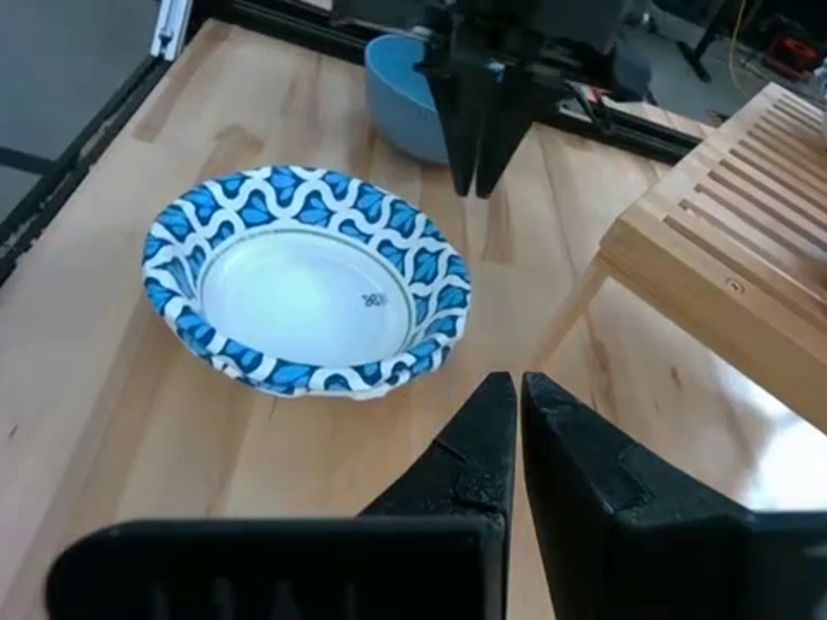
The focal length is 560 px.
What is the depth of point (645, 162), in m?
0.713
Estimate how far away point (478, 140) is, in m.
0.319
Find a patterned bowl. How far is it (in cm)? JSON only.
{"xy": [307, 276], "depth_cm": 36.8}
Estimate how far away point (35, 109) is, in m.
1.662
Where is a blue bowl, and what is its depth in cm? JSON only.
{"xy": [410, 112], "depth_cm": 46.5}
